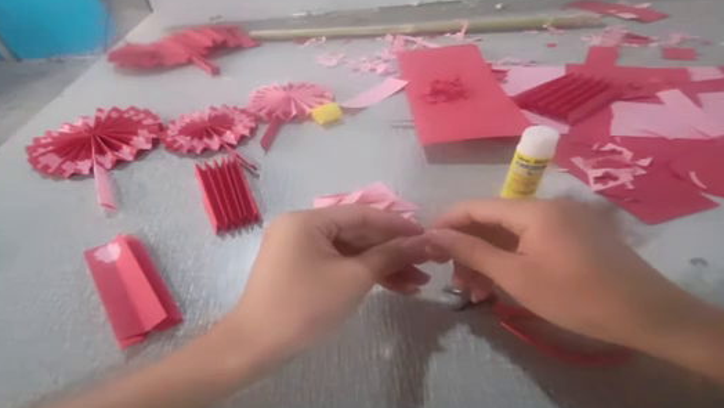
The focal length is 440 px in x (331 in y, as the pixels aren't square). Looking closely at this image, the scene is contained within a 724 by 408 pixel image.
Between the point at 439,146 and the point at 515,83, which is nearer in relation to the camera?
the point at 439,146

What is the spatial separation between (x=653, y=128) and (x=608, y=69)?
15.7 centimetres

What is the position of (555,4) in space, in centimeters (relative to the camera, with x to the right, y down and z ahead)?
(33.0, -45.0, 72.7)

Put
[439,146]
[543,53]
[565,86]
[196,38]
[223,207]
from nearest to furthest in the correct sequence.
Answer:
1. [223,207]
2. [439,146]
3. [565,86]
4. [543,53]
5. [196,38]

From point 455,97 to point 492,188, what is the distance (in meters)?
0.167

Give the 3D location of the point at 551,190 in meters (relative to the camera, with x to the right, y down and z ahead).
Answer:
(0.158, -0.018, 0.396)

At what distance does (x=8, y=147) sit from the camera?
481 mm

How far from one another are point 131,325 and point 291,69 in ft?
1.519

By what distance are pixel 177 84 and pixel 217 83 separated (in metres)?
0.060

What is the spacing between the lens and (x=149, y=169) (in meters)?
0.438

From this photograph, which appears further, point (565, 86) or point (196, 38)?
point (196, 38)

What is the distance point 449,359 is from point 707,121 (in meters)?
0.401

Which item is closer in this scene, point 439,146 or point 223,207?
point 223,207

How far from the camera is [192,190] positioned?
1.343 feet

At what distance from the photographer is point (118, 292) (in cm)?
31.3

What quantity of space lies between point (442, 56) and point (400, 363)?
1.650ft

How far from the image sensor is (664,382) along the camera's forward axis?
0.283 metres

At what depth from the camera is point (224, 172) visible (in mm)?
410

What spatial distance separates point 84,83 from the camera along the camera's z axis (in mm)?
600

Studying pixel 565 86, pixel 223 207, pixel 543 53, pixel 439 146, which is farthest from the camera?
pixel 543 53

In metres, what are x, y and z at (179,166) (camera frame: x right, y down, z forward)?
(-0.191, -0.051, 0.439)

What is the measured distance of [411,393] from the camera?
0.911ft

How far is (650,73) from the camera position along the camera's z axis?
1.761ft
